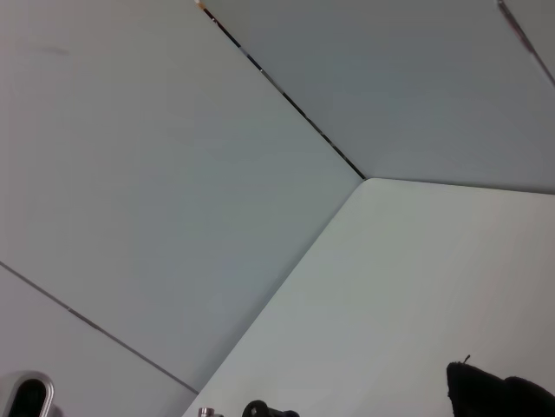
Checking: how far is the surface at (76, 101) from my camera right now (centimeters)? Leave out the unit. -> 63
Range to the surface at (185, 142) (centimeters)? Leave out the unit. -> 69
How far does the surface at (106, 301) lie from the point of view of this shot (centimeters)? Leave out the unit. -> 67
